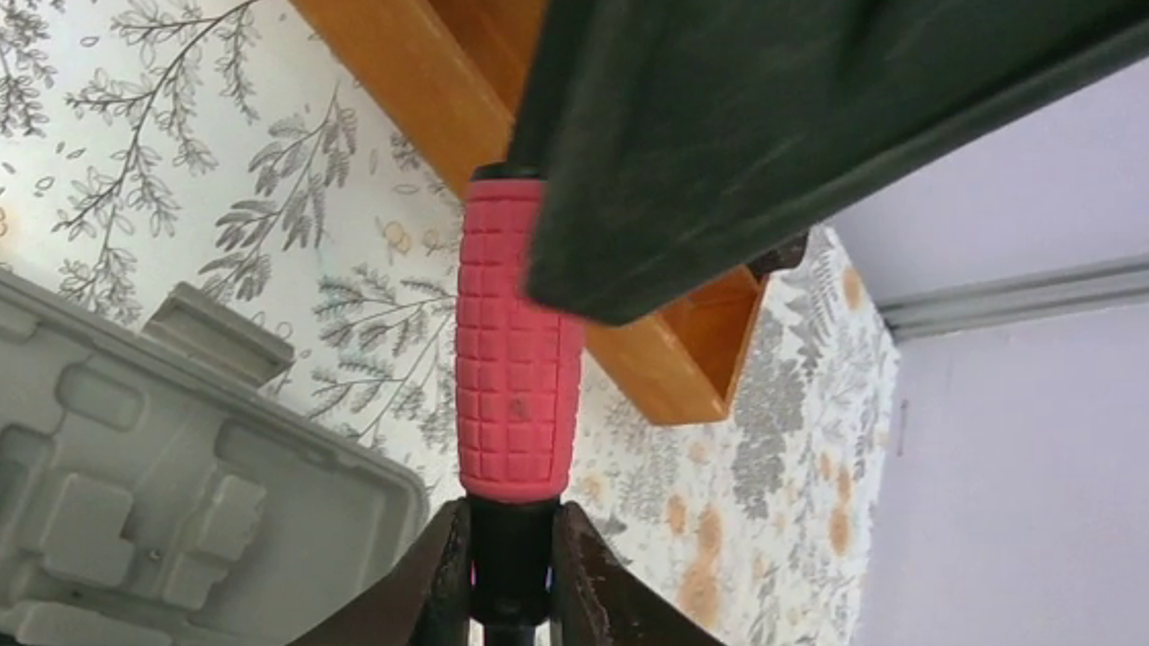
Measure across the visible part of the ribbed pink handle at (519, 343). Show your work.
Physical size ≈ 5.2 cm
Edge pixels: (519, 179), (519, 501)
Size in the image = 501 - 179 = 322 px
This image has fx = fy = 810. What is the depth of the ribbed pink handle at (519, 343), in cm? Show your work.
Distance from the camera = focal length × physical size / size in the image = 810 × 5.2 / 322 = 13.1 cm
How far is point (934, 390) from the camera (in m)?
0.753
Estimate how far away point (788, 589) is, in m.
0.566
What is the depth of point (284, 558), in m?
0.278
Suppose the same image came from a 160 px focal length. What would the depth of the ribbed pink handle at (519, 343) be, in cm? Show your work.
Distance from the camera = focal length × physical size / size in the image = 160 × 5.2 / 322 = 2.6 cm
